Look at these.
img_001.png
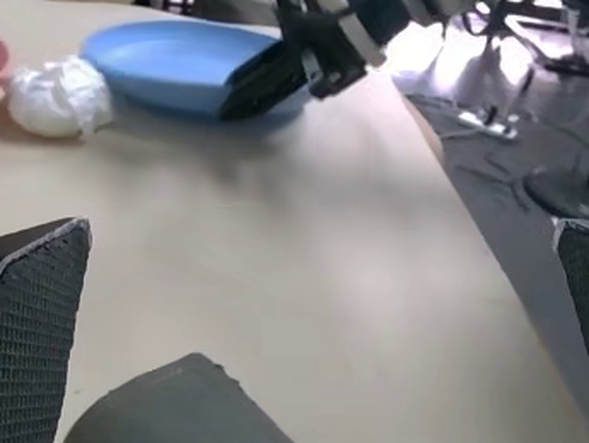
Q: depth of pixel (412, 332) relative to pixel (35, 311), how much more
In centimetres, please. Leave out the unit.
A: 24.2
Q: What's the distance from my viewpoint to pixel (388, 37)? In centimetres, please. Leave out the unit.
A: 41.1
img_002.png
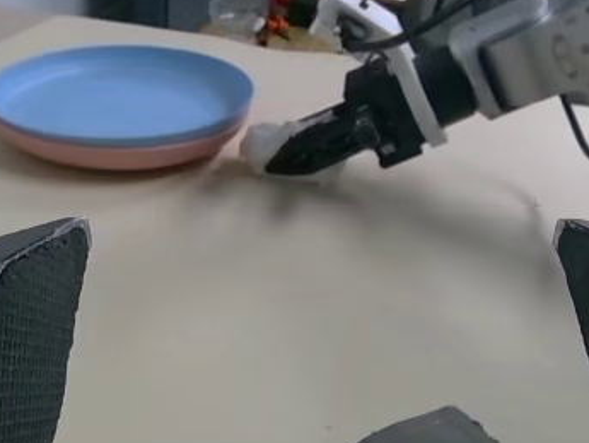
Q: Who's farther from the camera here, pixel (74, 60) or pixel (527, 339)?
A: pixel (74, 60)
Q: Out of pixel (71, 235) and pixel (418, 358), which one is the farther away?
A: pixel (418, 358)
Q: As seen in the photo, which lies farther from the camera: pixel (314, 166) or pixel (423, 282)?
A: pixel (314, 166)
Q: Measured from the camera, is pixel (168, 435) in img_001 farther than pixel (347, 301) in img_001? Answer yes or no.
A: No.
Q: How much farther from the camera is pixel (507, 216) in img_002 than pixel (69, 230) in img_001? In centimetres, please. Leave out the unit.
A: 34.9
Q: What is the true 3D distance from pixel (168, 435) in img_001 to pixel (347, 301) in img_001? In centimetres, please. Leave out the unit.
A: 14.6
